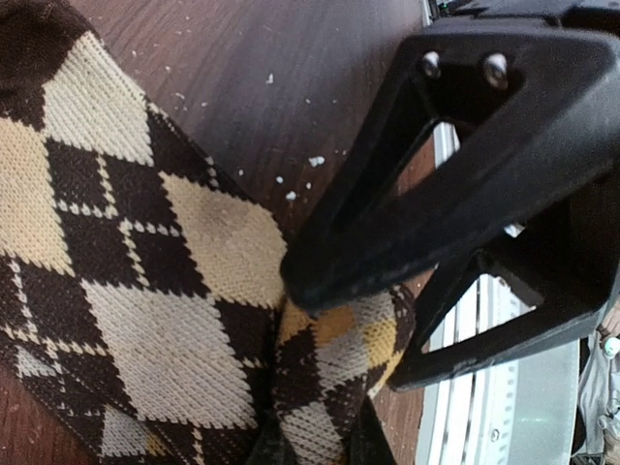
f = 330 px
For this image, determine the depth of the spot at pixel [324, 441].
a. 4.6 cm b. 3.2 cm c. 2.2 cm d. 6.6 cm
d.
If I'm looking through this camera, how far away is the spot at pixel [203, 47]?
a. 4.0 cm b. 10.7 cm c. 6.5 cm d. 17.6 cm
b.
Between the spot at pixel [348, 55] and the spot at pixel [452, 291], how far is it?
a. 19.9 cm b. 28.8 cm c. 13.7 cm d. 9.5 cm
c.
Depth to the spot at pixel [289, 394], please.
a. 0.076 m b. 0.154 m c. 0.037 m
a.
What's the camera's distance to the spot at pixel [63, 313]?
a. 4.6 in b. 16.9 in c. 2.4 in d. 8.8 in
c.
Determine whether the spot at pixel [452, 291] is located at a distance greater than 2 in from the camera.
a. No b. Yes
b.
